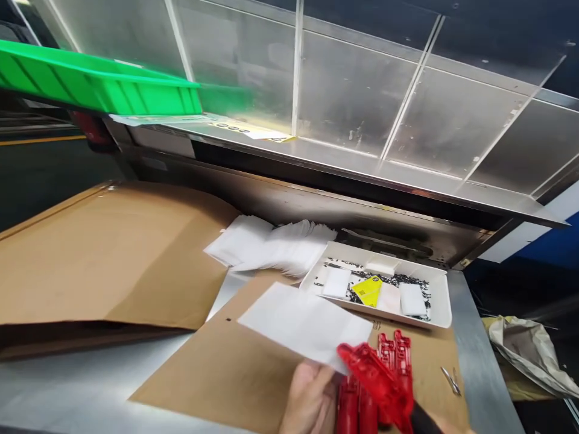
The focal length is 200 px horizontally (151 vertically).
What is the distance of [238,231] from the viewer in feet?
2.328

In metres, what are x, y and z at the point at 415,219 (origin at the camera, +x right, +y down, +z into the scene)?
(0.378, 0.011, 0.528)

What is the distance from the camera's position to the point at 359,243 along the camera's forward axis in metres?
0.607

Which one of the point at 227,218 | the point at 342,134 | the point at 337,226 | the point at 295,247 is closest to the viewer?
the point at 342,134

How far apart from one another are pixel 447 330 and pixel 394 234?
368 mm

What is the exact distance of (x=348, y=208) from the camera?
60.0 centimetres

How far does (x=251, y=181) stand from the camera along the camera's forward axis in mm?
701

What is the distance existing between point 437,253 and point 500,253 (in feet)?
0.720

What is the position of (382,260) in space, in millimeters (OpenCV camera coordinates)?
(268, 179, 551)

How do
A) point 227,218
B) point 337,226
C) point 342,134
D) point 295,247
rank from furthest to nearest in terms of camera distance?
point 227,218 > point 337,226 > point 295,247 > point 342,134

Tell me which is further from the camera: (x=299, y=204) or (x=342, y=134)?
(x=299, y=204)

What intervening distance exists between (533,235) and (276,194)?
841mm

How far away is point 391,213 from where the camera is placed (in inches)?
21.60

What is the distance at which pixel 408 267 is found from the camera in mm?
515

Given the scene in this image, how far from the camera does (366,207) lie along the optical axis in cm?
57.8

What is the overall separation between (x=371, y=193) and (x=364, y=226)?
0.146 metres

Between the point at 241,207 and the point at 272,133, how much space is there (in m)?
0.398

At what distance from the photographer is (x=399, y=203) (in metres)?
0.532

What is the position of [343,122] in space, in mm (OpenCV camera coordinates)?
(109, -272, 417)

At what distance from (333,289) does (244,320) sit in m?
0.255

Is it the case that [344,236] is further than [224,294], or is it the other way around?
[344,236]

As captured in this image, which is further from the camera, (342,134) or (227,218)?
(227,218)

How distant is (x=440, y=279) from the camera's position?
0.469m
